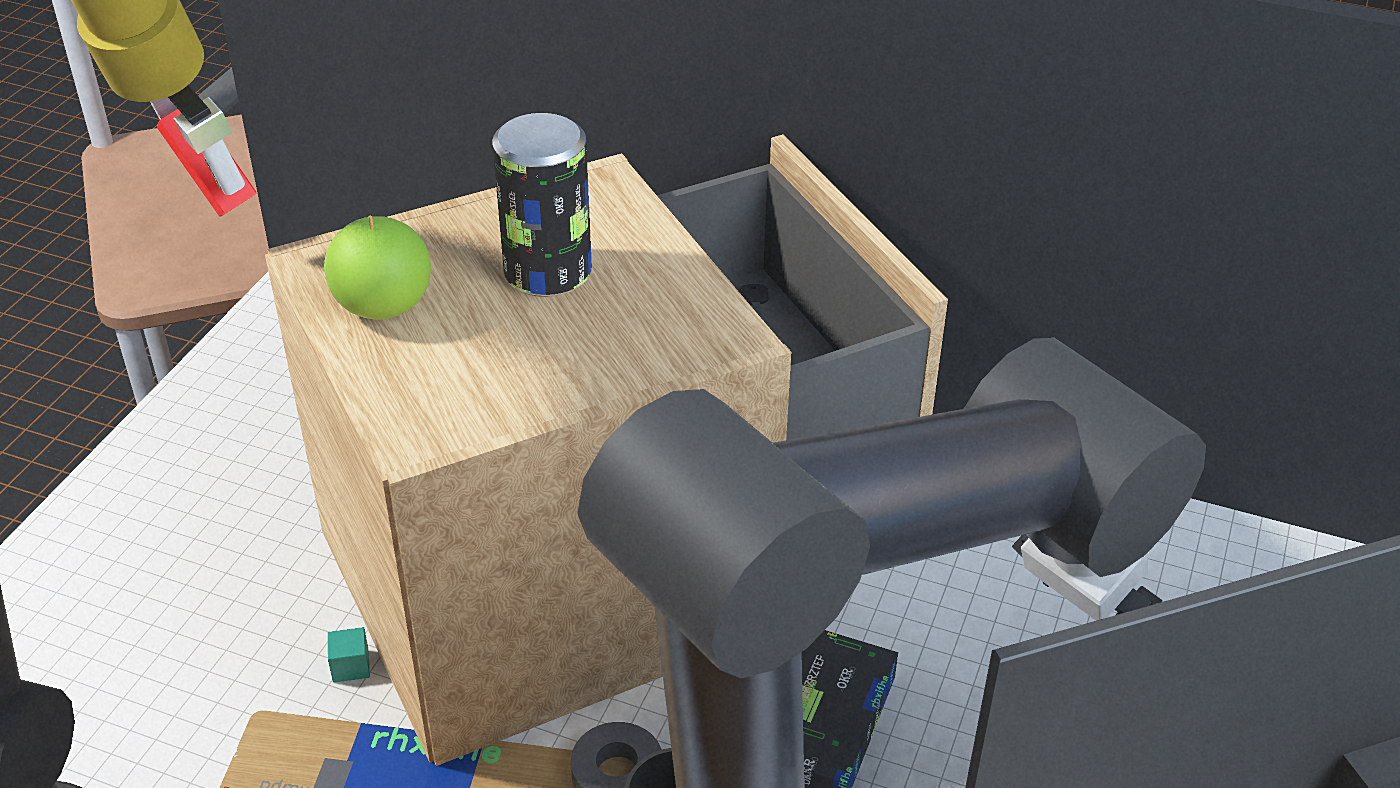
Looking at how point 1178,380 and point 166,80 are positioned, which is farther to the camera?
point 1178,380

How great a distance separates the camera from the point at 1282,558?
4.744ft

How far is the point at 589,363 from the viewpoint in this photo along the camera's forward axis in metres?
1.164

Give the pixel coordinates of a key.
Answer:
(755,295)

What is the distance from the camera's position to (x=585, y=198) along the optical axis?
1.185 metres

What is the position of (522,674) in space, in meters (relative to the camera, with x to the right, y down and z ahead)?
(-0.135, 0.213, 1.255)

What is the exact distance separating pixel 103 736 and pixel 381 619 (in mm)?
240

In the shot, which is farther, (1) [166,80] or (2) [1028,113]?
(2) [1028,113]

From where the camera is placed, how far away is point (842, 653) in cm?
131.9

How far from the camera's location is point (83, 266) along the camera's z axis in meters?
2.812

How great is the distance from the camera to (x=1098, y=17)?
1244mm

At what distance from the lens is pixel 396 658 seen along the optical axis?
4.162ft

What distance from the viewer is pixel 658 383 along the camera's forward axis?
114.9cm

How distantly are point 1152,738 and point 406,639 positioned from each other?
1.820 ft

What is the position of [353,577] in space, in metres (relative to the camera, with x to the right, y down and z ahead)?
(-0.285, 0.151, 1.357)

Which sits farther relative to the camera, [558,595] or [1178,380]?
[1178,380]

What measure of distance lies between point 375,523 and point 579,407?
6.65 inches

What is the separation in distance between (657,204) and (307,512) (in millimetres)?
442
